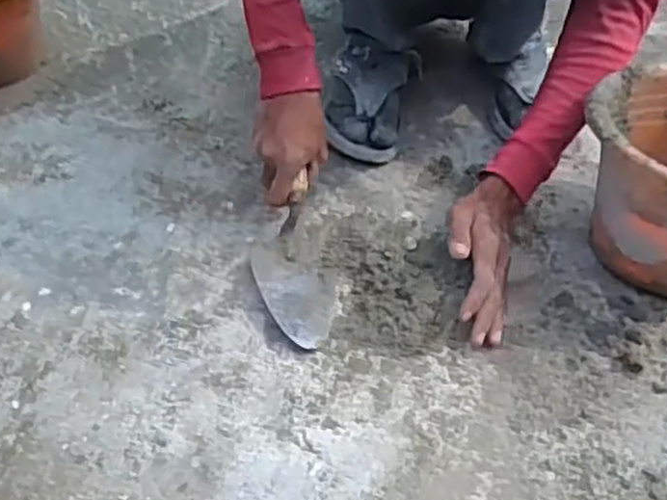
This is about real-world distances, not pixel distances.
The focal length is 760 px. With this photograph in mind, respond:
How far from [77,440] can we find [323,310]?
293 mm

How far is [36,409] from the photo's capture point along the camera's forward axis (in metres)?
0.735

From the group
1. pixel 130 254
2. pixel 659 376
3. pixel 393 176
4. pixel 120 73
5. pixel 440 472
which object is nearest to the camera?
pixel 440 472

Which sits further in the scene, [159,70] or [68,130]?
[159,70]

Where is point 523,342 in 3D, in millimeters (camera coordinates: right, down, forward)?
(202, 100, 818)

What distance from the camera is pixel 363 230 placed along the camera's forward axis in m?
0.923

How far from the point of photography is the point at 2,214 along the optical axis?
0.944m

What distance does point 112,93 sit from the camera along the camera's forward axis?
1141 mm

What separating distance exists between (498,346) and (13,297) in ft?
1.786

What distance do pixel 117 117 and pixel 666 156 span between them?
2.386 ft

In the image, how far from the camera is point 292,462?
70.4cm

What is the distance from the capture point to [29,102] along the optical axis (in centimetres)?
111.5

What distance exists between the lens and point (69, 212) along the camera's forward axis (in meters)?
0.947

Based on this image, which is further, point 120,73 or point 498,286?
point 120,73

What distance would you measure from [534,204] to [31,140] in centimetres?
68.4

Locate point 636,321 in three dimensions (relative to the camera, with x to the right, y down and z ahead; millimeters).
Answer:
(328, 80, 846)

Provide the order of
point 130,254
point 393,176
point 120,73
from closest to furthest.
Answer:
point 130,254, point 393,176, point 120,73

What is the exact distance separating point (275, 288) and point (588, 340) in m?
0.340

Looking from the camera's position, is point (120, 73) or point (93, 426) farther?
point (120, 73)

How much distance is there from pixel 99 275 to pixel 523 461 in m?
0.505

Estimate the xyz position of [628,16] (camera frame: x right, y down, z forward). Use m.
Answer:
(0.326, -0.256, 0.892)

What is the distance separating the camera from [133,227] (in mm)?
929

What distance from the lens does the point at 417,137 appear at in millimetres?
1082
